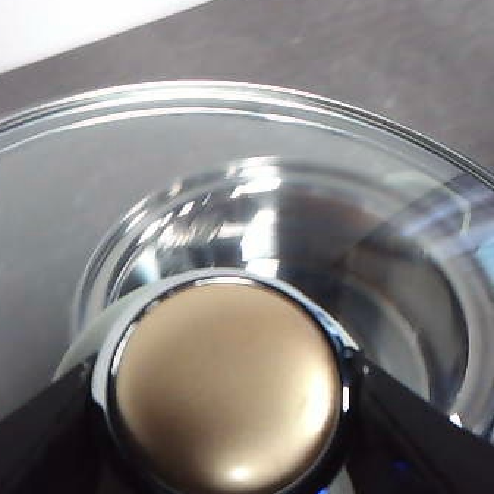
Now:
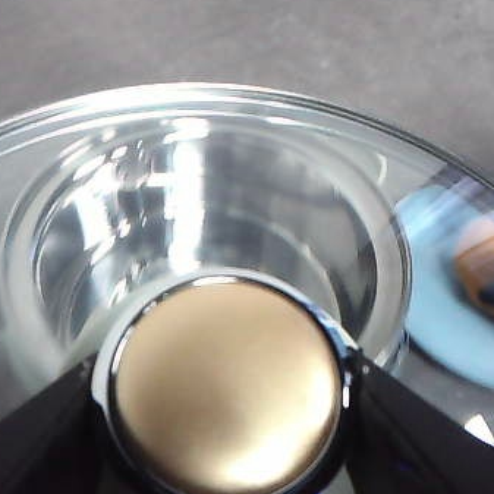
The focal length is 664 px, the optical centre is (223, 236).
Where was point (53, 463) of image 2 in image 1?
on the gripper
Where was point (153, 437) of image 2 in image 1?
moved
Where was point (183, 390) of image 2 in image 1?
moved
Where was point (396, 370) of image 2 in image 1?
[490, 433]
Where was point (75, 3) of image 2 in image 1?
[134, 57]
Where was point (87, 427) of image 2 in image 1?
on the gripper
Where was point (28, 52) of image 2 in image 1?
hidden
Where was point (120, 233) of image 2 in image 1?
hidden
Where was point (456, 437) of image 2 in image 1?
on the gripper
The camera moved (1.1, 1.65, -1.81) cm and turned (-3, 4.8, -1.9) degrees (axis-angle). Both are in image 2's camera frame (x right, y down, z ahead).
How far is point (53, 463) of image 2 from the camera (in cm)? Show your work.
Match in image 1: it moves with the camera, so can't triangulate
Estimated depth ≈ 9.5 cm
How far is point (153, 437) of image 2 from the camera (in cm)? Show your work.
Match in image 1: it moved, so can't triangulate
Estimated depth ≈ 9.9 cm
